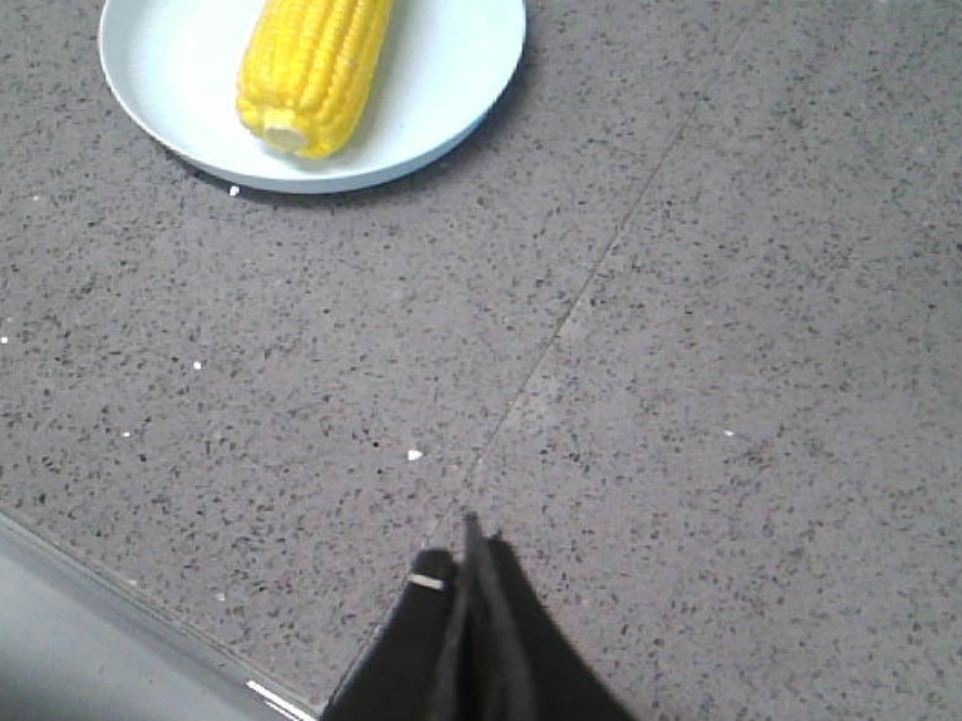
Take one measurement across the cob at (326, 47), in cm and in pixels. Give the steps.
Real size ≈ 4.9 cm
Edges: (257, 29), (377, 61)
Size in pixels = √((377 - 257)² + (61 - 29)²) = 124 px
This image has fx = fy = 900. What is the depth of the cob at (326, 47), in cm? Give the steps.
Depth = focal length · real size / size in pixels = 900 · 4.9 / 124 = 35.6 cm
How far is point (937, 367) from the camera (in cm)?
34.0
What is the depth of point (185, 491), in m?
0.311
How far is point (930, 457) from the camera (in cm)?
32.3
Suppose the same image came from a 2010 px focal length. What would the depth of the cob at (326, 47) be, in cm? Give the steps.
Depth = focal length · real size / size in pixels = 2010 · 4.9 / 124 = 79.4 cm
